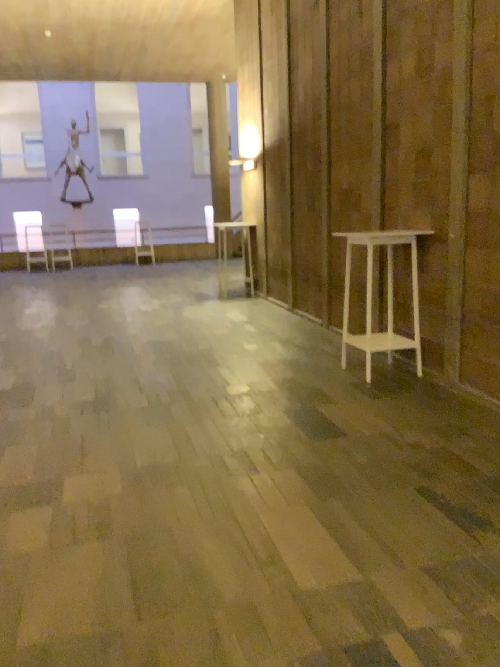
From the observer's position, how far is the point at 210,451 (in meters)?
3.49

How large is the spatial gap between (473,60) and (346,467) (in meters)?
2.80

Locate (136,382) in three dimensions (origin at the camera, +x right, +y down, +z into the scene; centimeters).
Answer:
(-93, 40, 485)

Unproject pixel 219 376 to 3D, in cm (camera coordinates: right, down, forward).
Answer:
(-26, 36, 494)

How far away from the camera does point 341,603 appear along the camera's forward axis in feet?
7.05

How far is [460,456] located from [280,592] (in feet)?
5.12

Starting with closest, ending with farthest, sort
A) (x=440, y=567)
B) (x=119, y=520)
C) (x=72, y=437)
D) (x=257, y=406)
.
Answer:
1. (x=440, y=567)
2. (x=119, y=520)
3. (x=72, y=437)
4. (x=257, y=406)

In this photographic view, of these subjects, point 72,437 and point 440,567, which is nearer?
point 440,567

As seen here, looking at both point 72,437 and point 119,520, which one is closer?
point 119,520

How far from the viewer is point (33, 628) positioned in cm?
206

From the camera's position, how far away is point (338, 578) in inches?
90.2

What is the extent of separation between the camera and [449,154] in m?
4.32

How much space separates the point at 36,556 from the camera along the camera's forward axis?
8.16ft

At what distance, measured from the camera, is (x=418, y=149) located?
4.65 meters

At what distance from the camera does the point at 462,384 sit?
4.42 m

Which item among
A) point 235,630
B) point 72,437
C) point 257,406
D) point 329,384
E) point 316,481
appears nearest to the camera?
point 235,630

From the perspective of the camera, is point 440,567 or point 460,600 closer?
point 460,600

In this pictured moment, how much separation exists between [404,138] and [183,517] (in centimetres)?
352

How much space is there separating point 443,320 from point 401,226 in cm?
90

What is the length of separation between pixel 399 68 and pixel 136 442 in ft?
11.7

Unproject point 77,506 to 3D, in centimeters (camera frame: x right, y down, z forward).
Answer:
(-83, 84, 288)

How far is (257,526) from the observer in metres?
2.67

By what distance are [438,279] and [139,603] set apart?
11.2 feet
